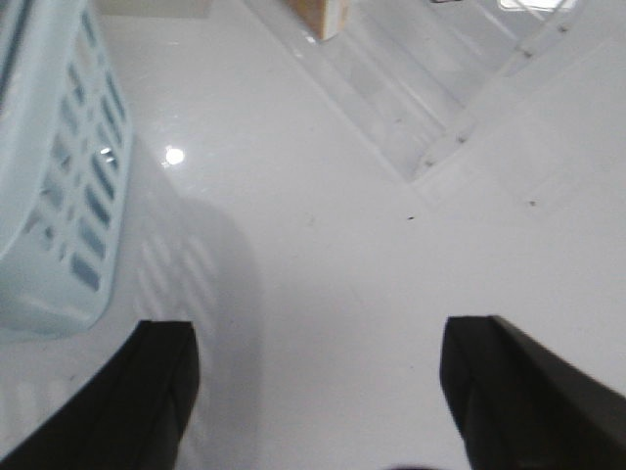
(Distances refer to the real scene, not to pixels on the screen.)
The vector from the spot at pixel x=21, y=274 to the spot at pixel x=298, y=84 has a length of 0.255 m.
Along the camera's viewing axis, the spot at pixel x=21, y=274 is 0.199 m out.
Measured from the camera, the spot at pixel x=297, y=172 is 0.358 m away.
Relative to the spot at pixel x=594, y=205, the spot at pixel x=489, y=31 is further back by 0.059 m.
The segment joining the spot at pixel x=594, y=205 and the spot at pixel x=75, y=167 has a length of 0.341 m.
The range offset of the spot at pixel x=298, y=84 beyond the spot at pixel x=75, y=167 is 0.141 m.
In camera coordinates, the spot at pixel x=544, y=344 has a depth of 0.315 m.
